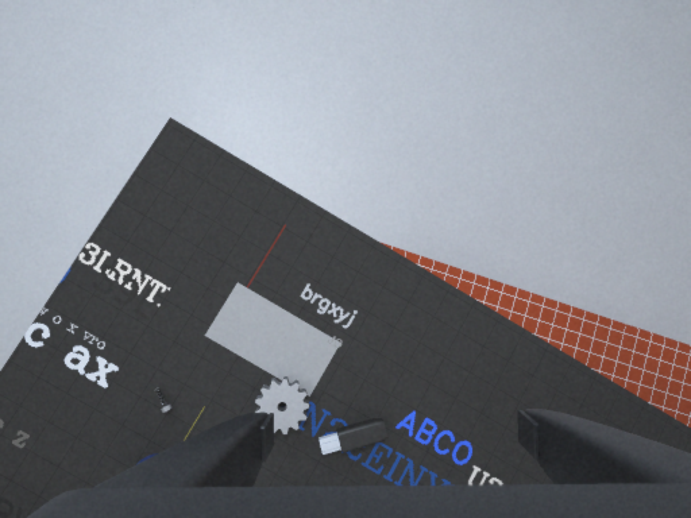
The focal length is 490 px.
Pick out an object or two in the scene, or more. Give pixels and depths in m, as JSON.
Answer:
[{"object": "plug", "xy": [354, 436], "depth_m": 0.373}, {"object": "gear", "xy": [285, 395], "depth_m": 0.370}, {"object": "bolt", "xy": [162, 401], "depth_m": 0.370}]

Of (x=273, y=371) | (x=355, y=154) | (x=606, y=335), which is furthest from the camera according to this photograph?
(x=355, y=154)

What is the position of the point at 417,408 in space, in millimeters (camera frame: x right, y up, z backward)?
(58, -121, -393)

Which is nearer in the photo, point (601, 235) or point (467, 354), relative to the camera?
point (467, 354)

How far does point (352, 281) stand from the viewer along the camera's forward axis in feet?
1.304

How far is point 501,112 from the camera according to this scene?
47.98 inches

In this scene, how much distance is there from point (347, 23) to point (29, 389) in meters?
1.104

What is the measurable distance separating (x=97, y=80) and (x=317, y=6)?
553 millimetres

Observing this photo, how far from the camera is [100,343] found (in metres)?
0.375

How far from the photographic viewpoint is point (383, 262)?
1.317ft

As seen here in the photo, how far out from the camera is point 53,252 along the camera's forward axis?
1.089m

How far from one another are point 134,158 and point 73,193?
0.155m

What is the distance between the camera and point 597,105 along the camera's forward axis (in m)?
1.245

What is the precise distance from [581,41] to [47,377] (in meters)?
1.383

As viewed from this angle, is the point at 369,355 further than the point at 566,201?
No

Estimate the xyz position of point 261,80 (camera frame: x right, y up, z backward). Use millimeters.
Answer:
(-203, 430, -1168)

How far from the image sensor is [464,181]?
3.917 ft

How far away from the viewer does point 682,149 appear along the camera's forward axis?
1.257m
